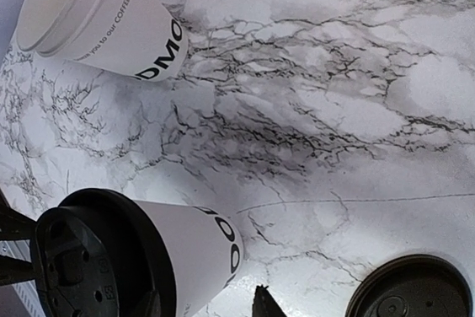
The round black plastic lid near x=408, y=314 remains still. In the picture, must the lidless white cup near x=88, y=13 travel down or up to get to it?
[1] down [2] up
-> 1
So in this frame, is the gripper off to the left or the right of the round black plastic lid near x=408, y=314?
[1] left [2] right
-> 1
Moving the lidless white cup near x=88, y=13 toward the round black plastic lid near x=408, y=314: is that a move to the left or to the right in this view?
[1] right [2] left
-> 1
If the camera-carrying gripper advances 0.02 m, do the fingertips travel past the point even with the round black plastic lid near x=408, y=314?
[1] No [2] Yes
-> 2
